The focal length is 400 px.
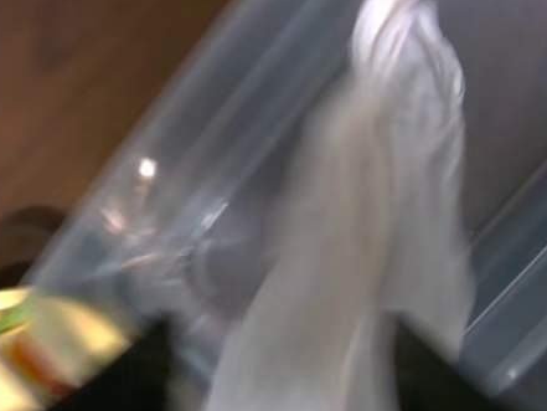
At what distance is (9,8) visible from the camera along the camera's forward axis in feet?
0.927

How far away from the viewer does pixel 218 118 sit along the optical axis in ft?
0.801

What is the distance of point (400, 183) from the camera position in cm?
20.2

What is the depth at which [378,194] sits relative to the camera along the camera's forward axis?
20.3 centimetres

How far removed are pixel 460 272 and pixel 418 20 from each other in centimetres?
13.3

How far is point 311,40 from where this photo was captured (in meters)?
0.229

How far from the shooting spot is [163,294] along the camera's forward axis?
24.1 cm

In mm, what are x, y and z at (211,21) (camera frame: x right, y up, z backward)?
(-38, 114, -247)

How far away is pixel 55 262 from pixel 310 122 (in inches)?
7.30

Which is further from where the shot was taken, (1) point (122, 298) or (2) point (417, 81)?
(1) point (122, 298)

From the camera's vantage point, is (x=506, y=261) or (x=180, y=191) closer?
(x=506, y=261)

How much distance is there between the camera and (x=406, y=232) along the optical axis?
19.9cm

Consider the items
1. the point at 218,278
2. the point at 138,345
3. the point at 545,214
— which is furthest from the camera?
the point at 218,278

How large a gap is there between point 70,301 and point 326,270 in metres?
0.163

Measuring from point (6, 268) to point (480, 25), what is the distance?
1.064 feet

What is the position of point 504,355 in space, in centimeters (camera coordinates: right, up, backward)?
(11.4, -7.4, -19.7)

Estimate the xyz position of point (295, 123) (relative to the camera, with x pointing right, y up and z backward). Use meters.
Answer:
(0.013, 0.047, -0.231)

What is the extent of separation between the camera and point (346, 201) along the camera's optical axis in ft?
0.685

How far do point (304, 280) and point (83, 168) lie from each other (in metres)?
0.163

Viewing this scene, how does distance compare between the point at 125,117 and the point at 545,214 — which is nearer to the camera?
the point at 545,214

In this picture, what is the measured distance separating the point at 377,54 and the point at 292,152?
0.228ft

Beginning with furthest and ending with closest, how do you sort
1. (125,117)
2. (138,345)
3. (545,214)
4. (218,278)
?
(125,117), (218,278), (545,214), (138,345)

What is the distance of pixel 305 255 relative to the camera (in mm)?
214
